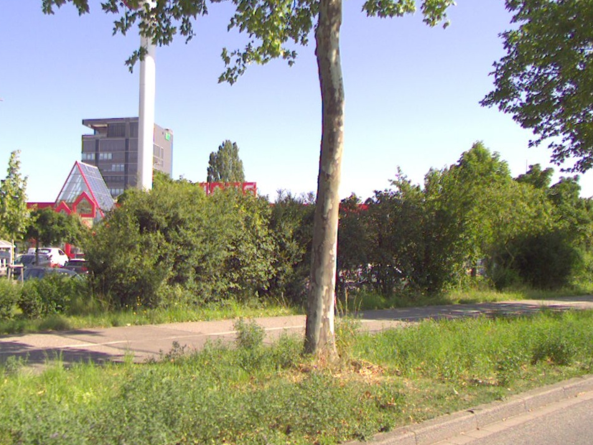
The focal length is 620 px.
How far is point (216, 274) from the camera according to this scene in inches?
604

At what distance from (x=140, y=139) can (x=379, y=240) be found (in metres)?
18.3

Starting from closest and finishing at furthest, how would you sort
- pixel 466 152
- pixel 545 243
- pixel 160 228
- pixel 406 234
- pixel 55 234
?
1. pixel 160 228
2. pixel 406 234
3. pixel 545 243
4. pixel 55 234
5. pixel 466 152

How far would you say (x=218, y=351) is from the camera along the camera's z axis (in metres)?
8.53

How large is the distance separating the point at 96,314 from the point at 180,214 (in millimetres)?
3201

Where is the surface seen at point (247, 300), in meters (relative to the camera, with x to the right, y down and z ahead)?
(-1.32, 1.98, 16.26)

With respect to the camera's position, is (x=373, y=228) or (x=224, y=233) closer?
(x=224, y=233)

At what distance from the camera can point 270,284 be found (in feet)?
58.9

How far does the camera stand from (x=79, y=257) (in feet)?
44.8

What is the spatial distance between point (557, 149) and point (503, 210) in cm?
513

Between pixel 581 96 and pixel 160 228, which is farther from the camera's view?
pixel 581 96

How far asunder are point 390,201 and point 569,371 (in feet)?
46.9

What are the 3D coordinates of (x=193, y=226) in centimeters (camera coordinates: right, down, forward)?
(-244, 8, 1445)

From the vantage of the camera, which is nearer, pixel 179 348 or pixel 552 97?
pixel 179 348

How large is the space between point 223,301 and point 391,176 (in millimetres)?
12598

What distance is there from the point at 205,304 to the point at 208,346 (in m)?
6.77

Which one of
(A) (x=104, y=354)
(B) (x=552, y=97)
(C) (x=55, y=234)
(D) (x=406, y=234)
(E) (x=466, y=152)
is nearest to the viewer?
(A) (x=104, y=354)

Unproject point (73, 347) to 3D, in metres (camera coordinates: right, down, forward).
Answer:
(-3.35, 1.81, 8.82)

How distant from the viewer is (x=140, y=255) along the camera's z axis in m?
13.6

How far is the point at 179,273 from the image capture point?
45.8ft

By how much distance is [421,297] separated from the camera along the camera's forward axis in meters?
23.2

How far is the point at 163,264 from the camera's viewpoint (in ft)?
43.6

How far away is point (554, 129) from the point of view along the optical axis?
2056 cm
